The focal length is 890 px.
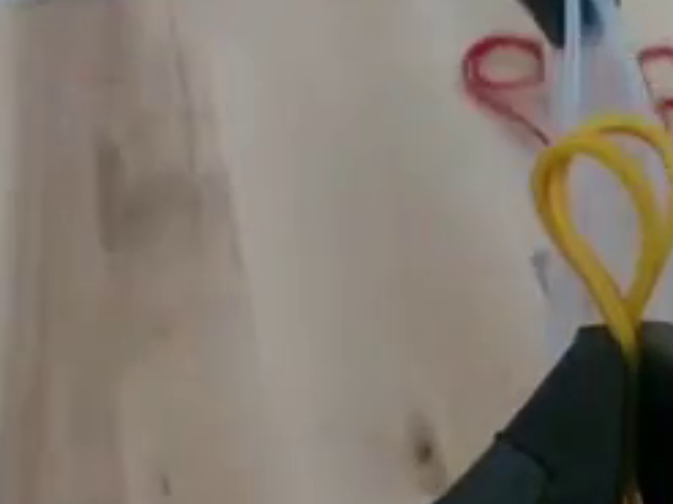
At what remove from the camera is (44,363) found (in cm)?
29.7

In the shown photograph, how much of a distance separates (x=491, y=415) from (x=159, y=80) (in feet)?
0.600

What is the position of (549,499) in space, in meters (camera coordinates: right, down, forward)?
(0.015, 0.017, 0.061)

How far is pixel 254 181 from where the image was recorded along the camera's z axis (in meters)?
0.322

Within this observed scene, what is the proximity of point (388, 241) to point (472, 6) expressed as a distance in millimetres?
116

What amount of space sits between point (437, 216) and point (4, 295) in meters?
0.140

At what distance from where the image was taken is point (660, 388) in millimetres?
86

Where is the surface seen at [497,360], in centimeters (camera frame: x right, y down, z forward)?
(5.0, 3.4, 27.3)

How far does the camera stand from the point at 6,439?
0.935 ft

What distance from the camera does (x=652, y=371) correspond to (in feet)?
0.291

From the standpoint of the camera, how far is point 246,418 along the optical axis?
0.906ft

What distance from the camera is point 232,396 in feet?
0.920

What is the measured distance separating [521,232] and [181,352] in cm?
11.4

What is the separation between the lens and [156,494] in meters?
0.269

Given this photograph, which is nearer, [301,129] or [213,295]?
[213,295]

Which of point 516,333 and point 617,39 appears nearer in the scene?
point 617,39

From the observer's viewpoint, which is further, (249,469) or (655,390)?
(249,469)
